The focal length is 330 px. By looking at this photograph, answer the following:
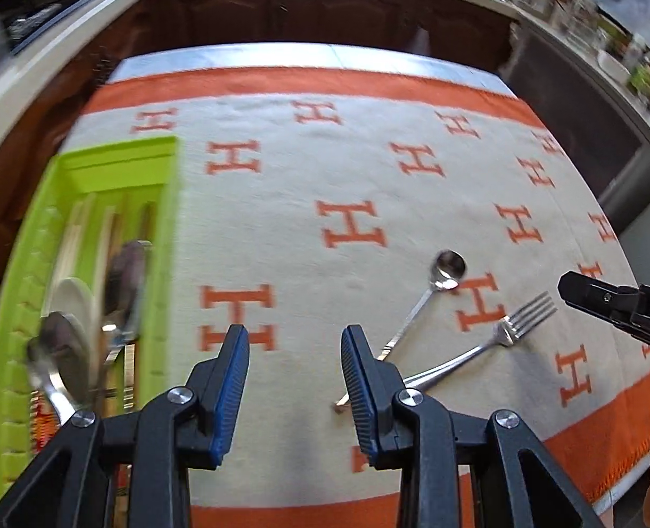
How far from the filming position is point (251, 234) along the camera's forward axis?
23.7 centimetres

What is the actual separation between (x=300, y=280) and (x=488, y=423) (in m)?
0.166

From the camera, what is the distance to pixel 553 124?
726mm

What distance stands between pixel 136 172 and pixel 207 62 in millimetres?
258

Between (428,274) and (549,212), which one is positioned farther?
(549,212)

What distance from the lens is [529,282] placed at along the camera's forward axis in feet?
0.817

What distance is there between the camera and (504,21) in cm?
73.1

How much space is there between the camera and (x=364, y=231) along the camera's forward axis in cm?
25.1

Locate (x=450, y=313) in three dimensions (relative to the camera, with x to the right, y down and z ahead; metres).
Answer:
(0.092, 0.036, 0.225)

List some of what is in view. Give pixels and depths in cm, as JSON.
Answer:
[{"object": "cream cloth", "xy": [345, 173], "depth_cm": 28.1}, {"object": "green tray", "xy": [165, 232], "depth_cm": 18.2}, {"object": "small spoon", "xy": [430, 296], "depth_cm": 22.9}, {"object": "fork", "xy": [484, 348], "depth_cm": 21.2}]

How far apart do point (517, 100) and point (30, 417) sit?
2.377 feet

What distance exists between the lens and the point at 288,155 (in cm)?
28.5

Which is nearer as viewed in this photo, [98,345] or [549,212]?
[98,345]

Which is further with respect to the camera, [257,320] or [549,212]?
[549,212]

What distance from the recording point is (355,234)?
24.9cm

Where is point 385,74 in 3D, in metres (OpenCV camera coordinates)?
(0.090, -0.261, 0.397)

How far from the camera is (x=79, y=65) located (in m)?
0.316

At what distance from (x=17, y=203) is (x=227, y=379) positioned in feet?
1.201
